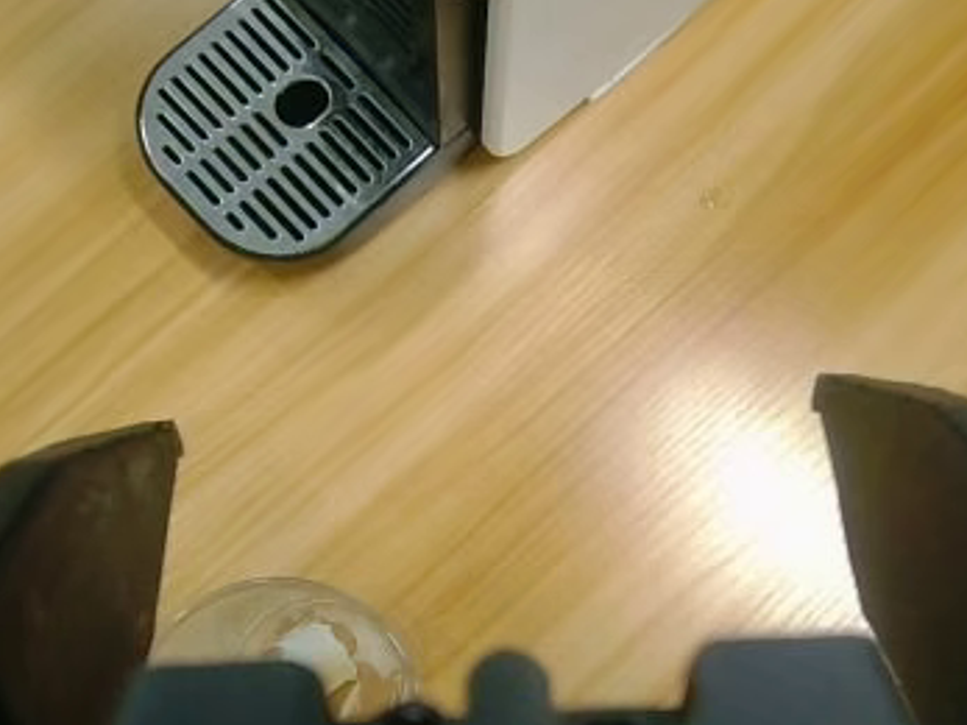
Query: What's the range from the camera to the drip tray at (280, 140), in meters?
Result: 0.274 m
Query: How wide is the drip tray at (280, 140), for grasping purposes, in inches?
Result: 3.2 in
